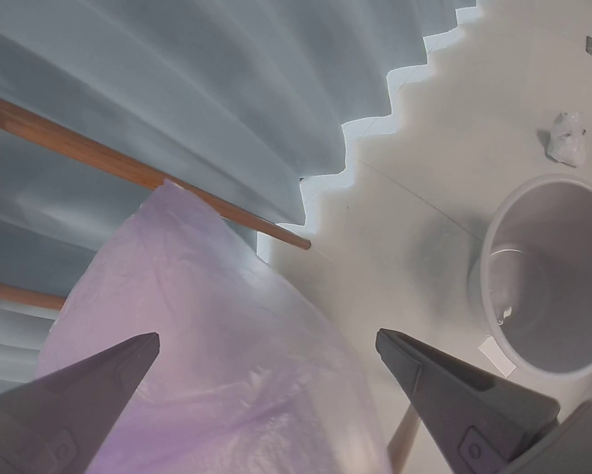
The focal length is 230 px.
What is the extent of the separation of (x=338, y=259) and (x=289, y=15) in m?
0.52

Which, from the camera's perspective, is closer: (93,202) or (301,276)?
(93,202)

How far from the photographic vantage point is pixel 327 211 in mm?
611

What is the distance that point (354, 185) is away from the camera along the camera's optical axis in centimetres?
59.2

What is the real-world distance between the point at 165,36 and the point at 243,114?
186 mm

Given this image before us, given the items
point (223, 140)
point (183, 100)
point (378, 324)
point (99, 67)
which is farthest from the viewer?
point (378, 324)

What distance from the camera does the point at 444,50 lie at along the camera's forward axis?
55.7 centimetres

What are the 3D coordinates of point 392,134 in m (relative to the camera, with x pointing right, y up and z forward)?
(0.267, 0.270, 0.582)

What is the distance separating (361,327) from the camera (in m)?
0.50

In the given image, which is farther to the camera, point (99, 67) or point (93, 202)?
point (93, 202)

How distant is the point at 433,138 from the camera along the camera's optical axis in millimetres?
533

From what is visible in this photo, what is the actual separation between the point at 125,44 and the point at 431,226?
62.6cm

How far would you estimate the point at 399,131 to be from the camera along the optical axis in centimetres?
57.6

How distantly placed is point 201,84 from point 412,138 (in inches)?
20.46

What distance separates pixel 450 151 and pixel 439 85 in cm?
24.4

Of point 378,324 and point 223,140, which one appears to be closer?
point 223,140

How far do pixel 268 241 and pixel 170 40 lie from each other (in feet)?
1.77

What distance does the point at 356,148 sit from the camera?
61.3cm

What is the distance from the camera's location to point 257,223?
419mm

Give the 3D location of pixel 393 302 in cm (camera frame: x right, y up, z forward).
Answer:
(20.9, -13.9, 47.9)

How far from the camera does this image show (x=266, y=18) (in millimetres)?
258

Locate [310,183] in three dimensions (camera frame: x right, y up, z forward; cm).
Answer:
(4.3, 15.0, 65.3)

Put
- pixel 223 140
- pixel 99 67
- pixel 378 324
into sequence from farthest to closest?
pixel 378 324 > pixel 223 140 > pixel 99 67
